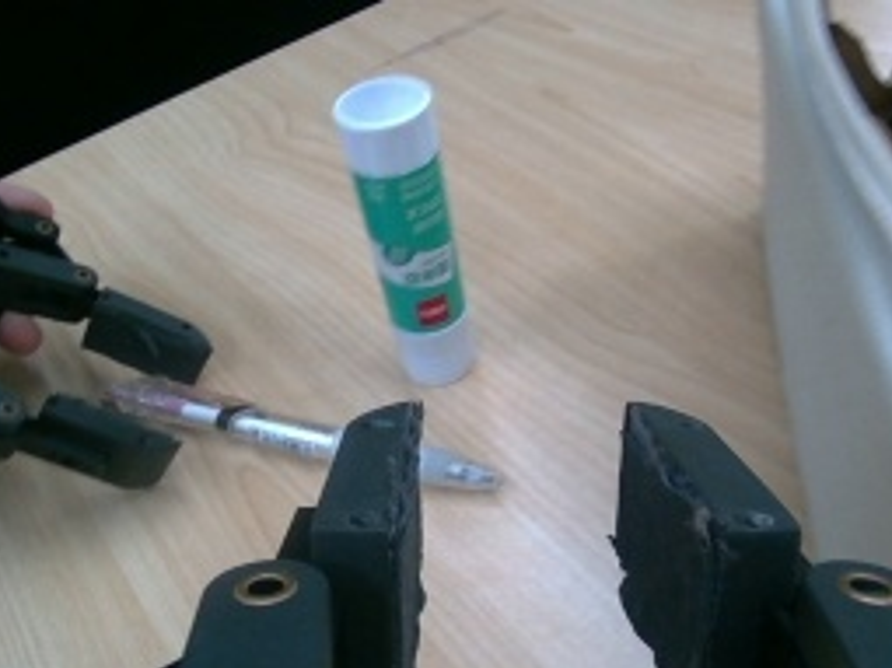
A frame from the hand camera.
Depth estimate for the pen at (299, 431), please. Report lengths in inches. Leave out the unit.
9.5
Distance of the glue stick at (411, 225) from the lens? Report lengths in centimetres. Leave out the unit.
20.7
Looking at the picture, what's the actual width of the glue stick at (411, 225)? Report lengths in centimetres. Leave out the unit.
2.4
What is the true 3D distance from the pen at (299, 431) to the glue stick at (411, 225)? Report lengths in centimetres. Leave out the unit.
7.7
